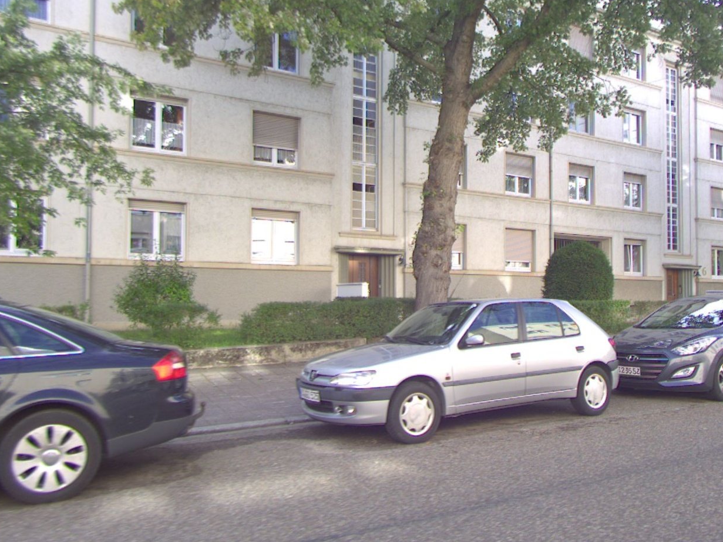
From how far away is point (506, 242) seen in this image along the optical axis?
23.5 meters

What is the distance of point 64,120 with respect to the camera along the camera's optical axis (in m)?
8.46

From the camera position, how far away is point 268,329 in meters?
11.3

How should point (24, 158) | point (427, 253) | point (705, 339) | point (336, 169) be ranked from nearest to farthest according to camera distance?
point (705, 339) < point (24, 158) < point (427, 253) < point (336, 169)

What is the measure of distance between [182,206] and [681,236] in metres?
24.4

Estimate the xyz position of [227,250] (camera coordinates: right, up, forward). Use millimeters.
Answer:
(-4136, 606, 18107)

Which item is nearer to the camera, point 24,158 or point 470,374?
point 470,374

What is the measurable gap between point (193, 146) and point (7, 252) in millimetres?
5631

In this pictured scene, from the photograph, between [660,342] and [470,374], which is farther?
[660,342]

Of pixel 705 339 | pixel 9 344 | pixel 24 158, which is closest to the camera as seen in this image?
pixel 9 344

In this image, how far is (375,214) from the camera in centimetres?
2092

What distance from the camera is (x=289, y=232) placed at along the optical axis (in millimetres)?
19741

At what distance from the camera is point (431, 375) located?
5791mm

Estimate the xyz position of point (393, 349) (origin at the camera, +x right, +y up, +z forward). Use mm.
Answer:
(312, -731, 5566)

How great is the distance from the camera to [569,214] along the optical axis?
24.8m

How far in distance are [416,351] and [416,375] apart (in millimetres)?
402

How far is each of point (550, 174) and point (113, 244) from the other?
17.2 m

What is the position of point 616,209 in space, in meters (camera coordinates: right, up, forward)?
(11.88, 2.74, 26.28)

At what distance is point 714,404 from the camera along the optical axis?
273 inches

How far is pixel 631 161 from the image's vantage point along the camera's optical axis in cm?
2680

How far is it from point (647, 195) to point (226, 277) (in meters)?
20.5

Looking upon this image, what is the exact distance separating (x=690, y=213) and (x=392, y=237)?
17921 mm

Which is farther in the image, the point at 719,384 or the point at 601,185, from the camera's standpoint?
the point at 601,185
